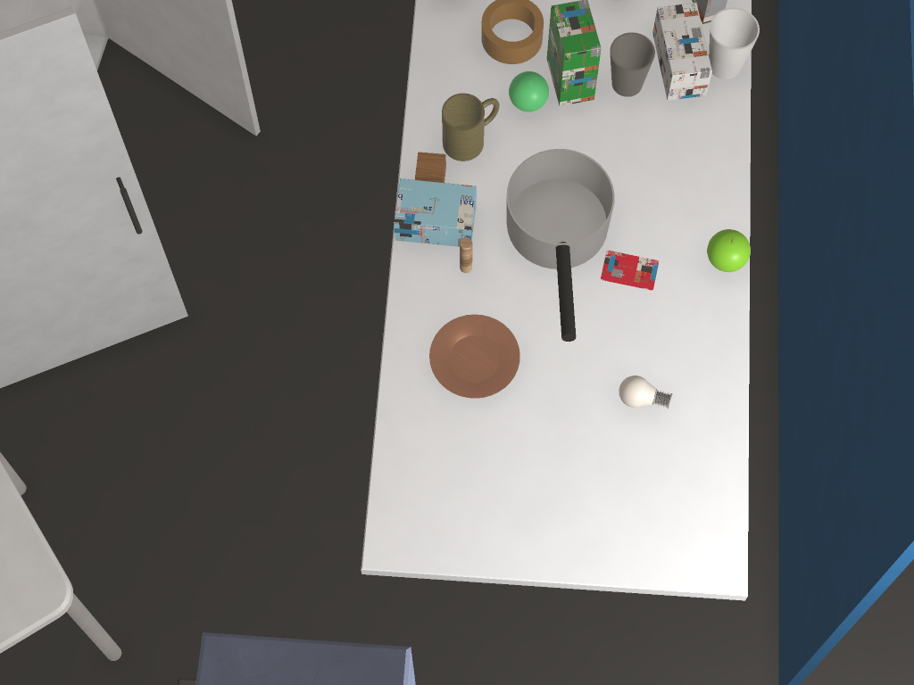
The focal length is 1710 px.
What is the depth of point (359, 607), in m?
3.19
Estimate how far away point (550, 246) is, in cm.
266.8
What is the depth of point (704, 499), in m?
2.60
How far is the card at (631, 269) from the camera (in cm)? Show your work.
Actual span ~ 8.6 cm
Endpoints: (603, 264), (655, 275)
Apparent span = sqrt((655 - 603)**2 + (275 - 264)**2) = 53 px
Depth = focal length * actual span / apparent span = 1710 * 8.6 / 53 = 277.5 cm
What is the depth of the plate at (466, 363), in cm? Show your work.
Actual span ~ 14.0 cm
Endpoints: (444, 386), (505, 325)
Apparent span = sqrt((505 - 444)**2 + (386 - 325)**2) = 86 px
Depth = focal length * actual span / apparent span = 1710 * 14.0 / 86 = 278.4 cm
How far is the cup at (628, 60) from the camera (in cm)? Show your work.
Actual span ~ 10.3 cm
Endpoints: (616, 92), (639, 34)
Apparent span = sqrt((639 - 616)**2 + (92 - 34)**2) = 62 px
Depth = focal length * actual span / apparent span = 1710 * 10.3 / 62 = 284.1 cm
